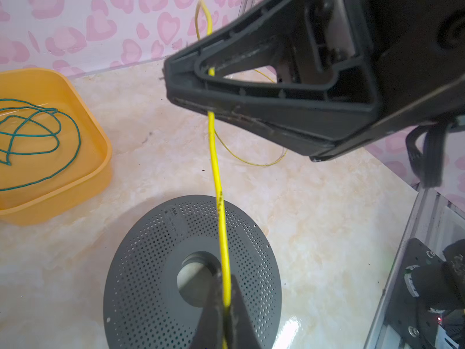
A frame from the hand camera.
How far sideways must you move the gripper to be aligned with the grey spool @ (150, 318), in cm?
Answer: 7.2 centimetres left
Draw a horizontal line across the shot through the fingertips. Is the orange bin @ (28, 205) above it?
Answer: yes
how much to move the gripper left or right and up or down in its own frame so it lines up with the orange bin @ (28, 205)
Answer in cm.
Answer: 22.2 centimetres left and 4.3 centimetres down
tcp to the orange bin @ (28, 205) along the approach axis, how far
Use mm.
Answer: ~128 millimetres
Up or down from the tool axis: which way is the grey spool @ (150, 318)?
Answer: down
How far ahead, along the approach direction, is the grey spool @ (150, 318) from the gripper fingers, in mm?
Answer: ~55 millimetres
